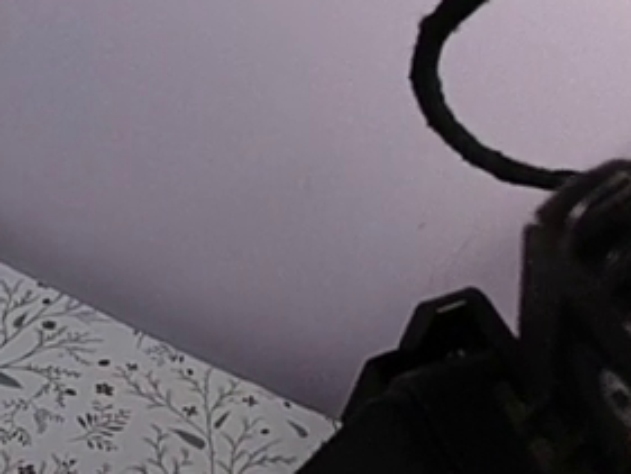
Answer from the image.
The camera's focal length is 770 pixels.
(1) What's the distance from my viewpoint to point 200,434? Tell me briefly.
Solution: 637 mm or so.
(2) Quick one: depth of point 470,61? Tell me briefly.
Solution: Its depth is about 625 mm.
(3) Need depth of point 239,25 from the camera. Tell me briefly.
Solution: Depth: 675 mm.
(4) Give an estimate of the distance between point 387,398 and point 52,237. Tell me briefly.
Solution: I get 751 mm.
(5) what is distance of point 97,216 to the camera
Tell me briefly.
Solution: That's 792 mm.
